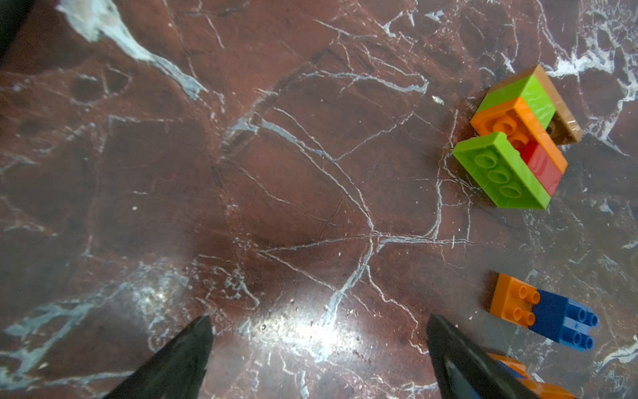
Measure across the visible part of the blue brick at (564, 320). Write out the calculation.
True size: about 3.1 cm
Edges: (556, 342), (572, 300)
Size in the image = sqrt((572 - 556)^2 + (342 - 300)^2) = 45 px
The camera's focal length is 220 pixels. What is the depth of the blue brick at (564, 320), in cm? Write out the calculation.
Distance from the camera = focal length * true size / size in the image = 220 * 3.1 / 45 = 15.2 cm
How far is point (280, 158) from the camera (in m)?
0.130
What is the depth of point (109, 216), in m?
0.106
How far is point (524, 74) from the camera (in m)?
0.155
